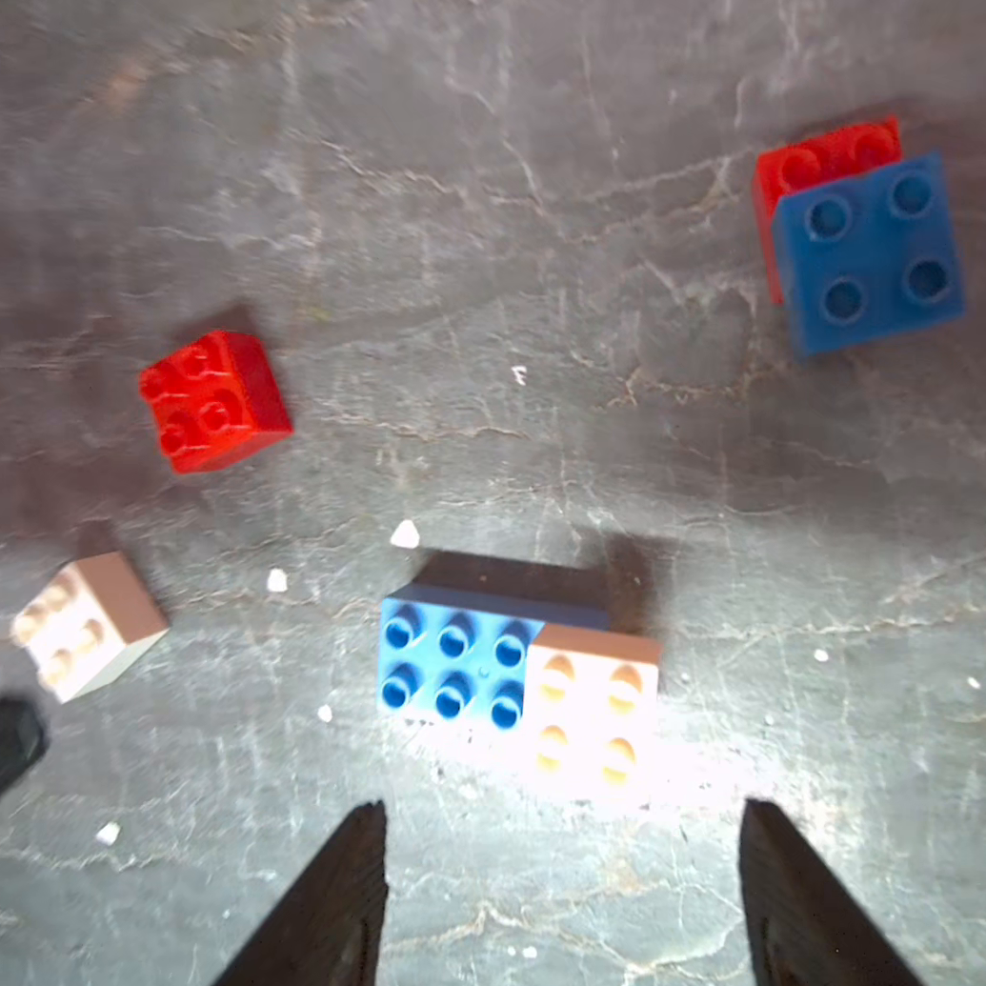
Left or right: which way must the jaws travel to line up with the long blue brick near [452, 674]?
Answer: That's left.
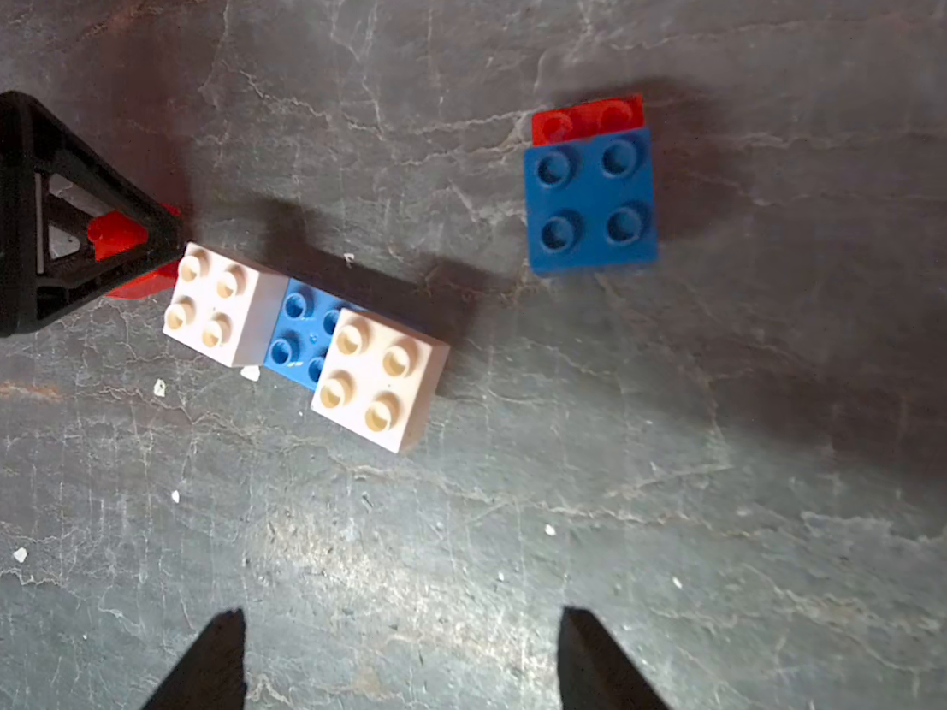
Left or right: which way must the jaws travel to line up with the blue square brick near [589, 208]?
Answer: That's right.
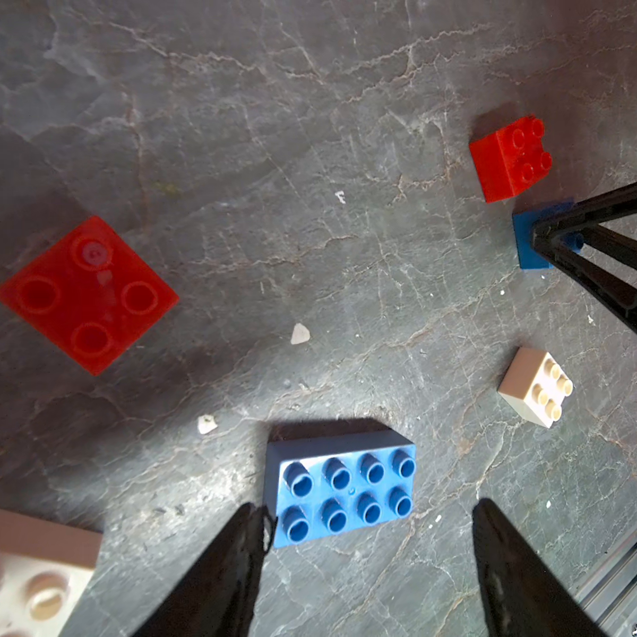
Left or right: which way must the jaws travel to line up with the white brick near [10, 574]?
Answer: That's left.
